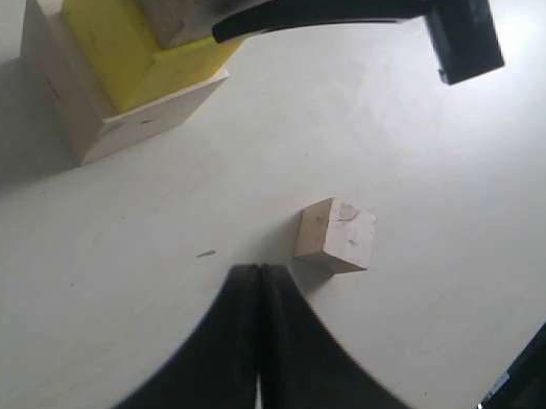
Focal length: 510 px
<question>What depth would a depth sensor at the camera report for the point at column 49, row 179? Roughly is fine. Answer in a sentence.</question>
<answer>From where the picture was taken, the point at column 49, row 179 is about 0.31 metres away.</answer>
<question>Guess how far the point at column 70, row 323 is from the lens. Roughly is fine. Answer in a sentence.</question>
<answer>The camera is separated from the point at column 70, row 323 by 0.30 metres.</answer>
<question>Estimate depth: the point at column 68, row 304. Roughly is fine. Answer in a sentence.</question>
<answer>The distance from the camera to the point at column 68, row 304 comes out to 0.30 metres.</answer>
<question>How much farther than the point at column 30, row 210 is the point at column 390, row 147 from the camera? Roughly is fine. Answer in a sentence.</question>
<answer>Measured from the camera, the point at column 390, row 147 sits behind the point at column 30, row 210 by 0.15 metres.</answer>
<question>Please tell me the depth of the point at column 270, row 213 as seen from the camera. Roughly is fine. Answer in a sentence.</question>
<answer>The distance from the camera to the point at column 270, row 213 is 0.38 metres.</answer>
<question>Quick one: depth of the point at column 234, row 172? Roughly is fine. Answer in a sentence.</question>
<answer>The photo places the point at column 234, row 172 at a depth of 0.37 metres.</answer>
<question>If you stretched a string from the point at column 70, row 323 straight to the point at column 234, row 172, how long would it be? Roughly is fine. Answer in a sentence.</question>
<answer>The actual distance between the point at column 70, row 323 and the point at column 234, row 172 is close to 0.14 metres.</answer>
